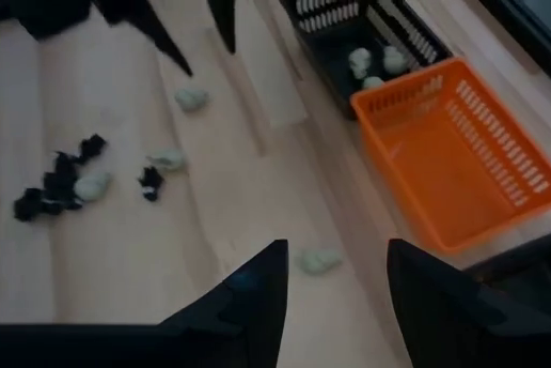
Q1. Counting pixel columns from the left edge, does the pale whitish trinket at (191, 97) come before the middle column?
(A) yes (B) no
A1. (A)

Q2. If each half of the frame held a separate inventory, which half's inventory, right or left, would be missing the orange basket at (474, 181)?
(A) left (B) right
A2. (A)

